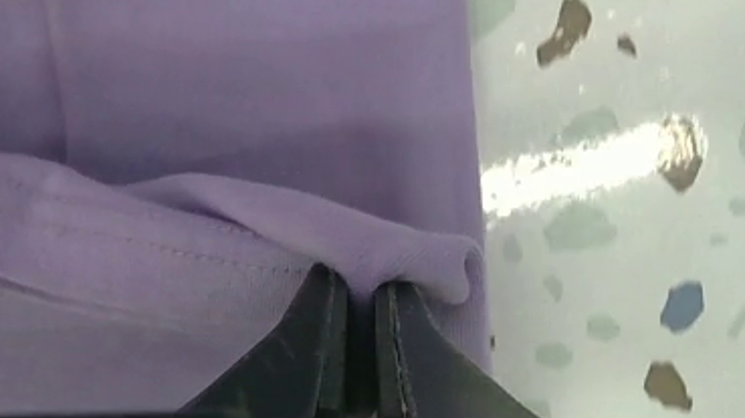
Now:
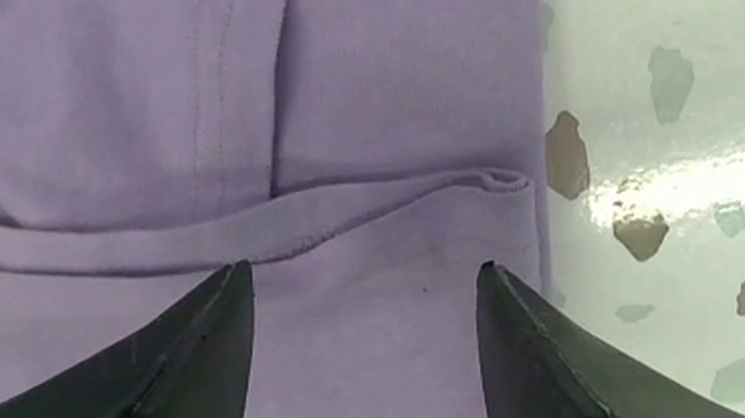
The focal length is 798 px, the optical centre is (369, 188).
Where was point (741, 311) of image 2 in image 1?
out of view
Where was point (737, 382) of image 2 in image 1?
out of view
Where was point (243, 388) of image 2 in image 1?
on the gripper
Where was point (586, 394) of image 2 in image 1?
on the gripper
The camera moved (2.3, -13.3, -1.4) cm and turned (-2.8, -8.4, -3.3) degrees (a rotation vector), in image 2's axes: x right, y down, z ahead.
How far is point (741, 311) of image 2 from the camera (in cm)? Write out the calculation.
Same point in image 1: out of view, so can't triangulate
Estimated depth ≈ 19.1 cm
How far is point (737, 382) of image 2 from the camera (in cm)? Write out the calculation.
Same point in image 1: out of view, so can't triangulate
Estimated depth ≈ 19.6 cm
